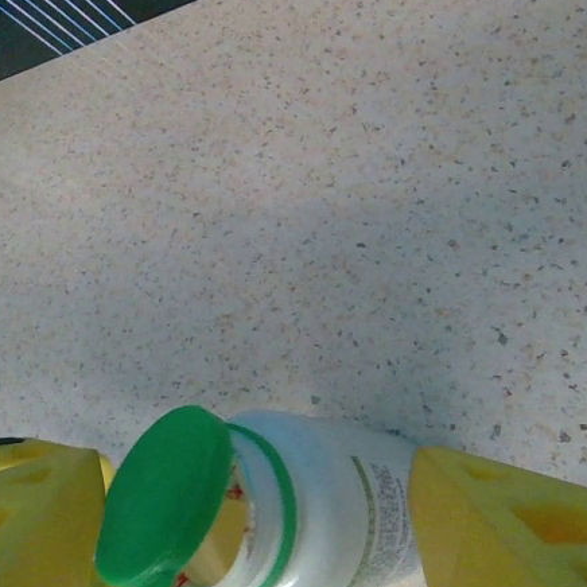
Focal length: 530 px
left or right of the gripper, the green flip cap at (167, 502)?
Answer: left
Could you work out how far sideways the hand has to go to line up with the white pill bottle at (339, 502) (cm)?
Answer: right by 2.0
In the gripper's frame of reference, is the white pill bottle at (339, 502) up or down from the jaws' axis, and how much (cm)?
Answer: down by 2.8
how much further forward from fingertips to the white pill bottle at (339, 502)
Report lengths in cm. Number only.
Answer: 1.8
